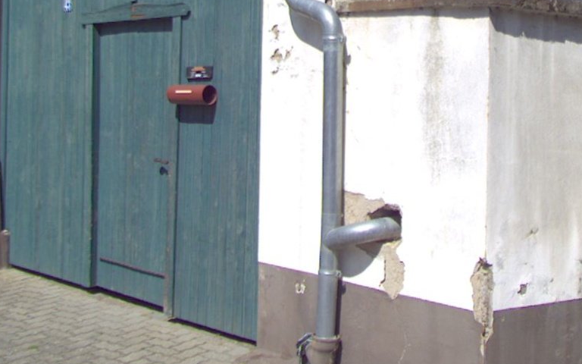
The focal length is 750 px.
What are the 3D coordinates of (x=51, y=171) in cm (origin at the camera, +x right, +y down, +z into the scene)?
(-198, -9, 648)

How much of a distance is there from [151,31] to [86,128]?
3.36 feet

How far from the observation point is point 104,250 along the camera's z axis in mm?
6045

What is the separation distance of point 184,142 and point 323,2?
6.08 ft

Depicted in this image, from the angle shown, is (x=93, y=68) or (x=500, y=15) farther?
(x=93, y=68)

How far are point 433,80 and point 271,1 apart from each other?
3.92 feet

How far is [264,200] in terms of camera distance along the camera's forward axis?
14.1 ft

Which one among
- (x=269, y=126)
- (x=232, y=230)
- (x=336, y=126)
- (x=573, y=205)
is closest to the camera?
(x=573, y=205)

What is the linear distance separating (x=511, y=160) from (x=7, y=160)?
507cm

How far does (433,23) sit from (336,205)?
986 millimetres

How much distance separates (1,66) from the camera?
695cm

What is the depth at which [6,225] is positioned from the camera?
7.01 metres

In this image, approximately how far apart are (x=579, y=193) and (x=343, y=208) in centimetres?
116

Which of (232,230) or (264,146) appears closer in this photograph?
(264,146)

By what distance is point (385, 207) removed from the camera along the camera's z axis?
3.75m

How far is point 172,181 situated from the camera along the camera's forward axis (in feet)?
17.5

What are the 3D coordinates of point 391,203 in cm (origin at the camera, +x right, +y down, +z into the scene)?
(51, 10, 376)

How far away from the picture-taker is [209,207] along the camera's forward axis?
5.07 metres

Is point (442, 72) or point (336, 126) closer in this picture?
point (442, 72)

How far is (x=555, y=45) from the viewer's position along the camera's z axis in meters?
3.40

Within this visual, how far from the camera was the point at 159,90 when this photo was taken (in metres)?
5.45

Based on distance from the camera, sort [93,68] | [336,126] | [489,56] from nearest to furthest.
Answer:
[489,56] < [336,126] < [93,68]

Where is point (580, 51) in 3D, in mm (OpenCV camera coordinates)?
(1388, -601, 3470)
